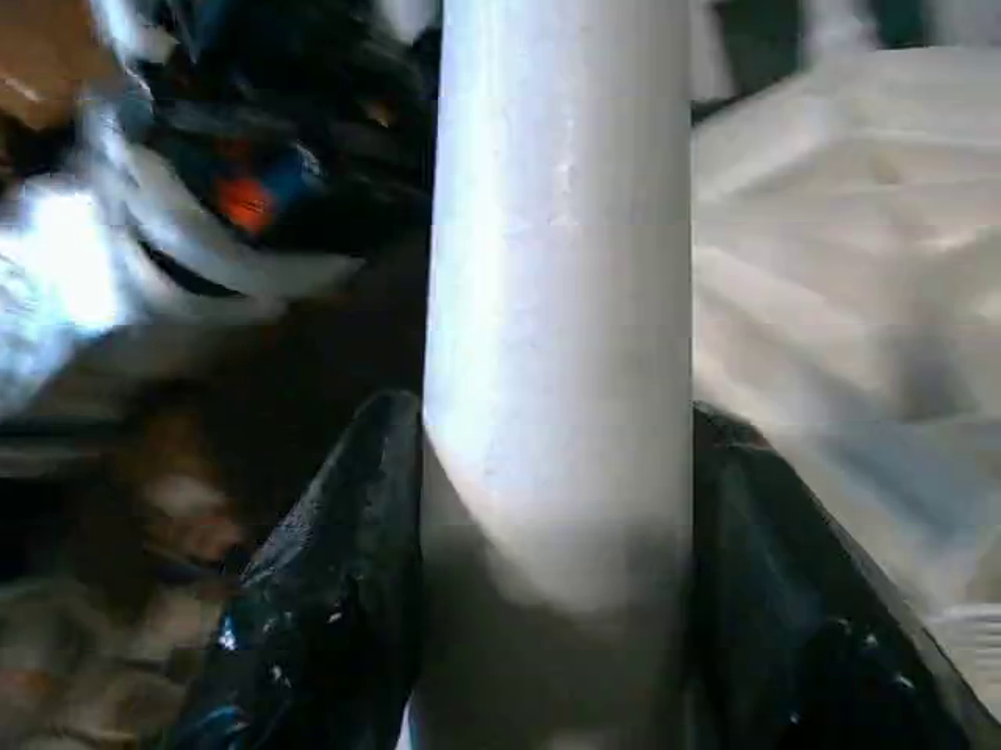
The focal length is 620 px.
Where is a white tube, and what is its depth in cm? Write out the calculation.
Position in the image: (557, 386)
Endpoints: (427, 371), (689, 379)
Size in pixels = √((689 - 427)² + (379 - 371)²) = 262 px
Physical size ≈ 3.9 cm
Depth = focal length · physical size / size in pixels = 620 · 3.9 / 262 = 9.2 cm
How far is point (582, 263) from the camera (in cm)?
8.8
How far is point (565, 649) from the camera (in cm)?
8.1
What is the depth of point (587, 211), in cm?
8.9
